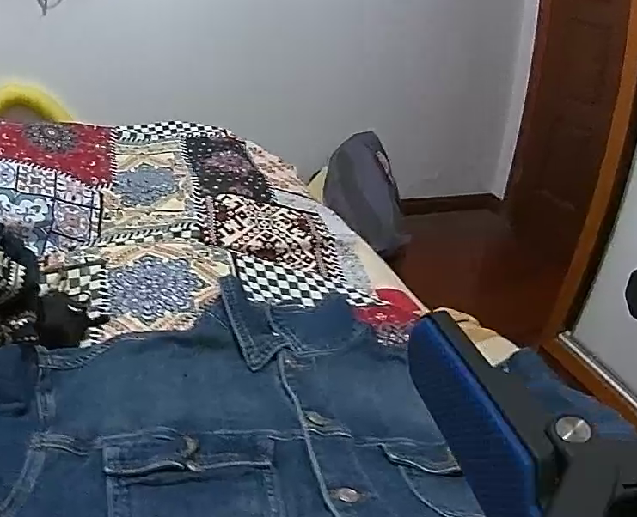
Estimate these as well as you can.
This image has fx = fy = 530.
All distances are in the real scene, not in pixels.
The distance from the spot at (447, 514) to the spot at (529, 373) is twenty-eight centimetres.
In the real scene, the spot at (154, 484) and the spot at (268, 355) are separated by twenty-one centimetres, point to point.
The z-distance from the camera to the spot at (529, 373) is fifty-eight centimetres.
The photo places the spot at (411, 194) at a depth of two hundred thirty-five centimetres.
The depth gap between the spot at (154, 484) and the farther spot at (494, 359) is thirty-one centimetres.
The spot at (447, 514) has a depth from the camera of thirty-five centimetres.
